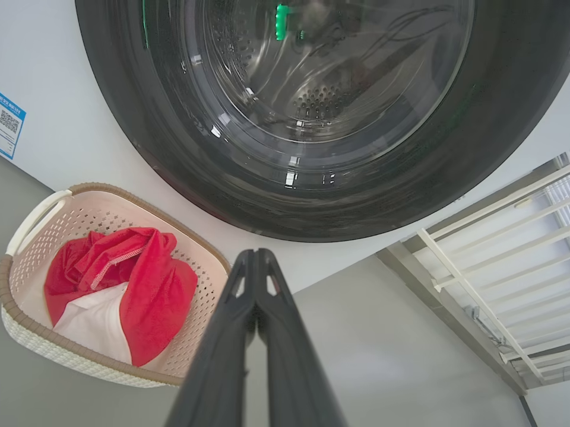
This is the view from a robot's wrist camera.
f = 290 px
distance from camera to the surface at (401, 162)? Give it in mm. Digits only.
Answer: 378
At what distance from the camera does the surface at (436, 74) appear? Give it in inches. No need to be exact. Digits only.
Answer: 13
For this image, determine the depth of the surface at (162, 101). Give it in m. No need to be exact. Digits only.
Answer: 0.34
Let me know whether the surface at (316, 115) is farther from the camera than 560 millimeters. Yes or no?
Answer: No.
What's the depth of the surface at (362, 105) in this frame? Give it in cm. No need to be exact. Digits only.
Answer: 39
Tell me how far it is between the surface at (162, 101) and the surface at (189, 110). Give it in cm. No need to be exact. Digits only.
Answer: 3
